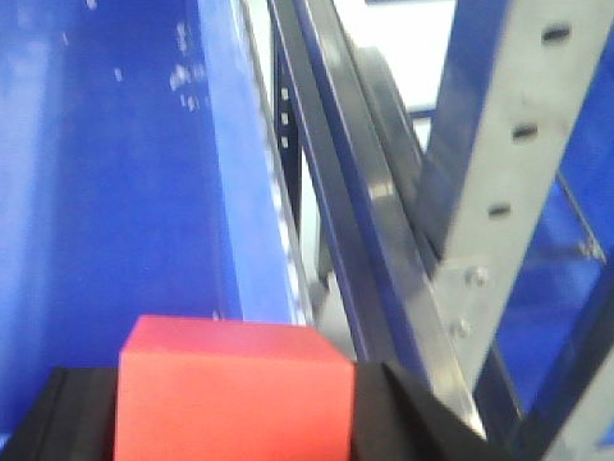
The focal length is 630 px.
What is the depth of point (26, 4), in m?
0.55
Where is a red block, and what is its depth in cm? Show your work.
Pixel: (236, 411)
Edge pixels: (116, 439), (348, 453)
Size in the image = √((348 - 116)² + (453 - 439)²) = 232 px
Physical size ≈ 3.3 cm
Depth = focal length · physical size / size in the image = 630 · 3.3 / 232 = 9.0 cm
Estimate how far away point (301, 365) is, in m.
0.09
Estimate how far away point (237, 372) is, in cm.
9.1
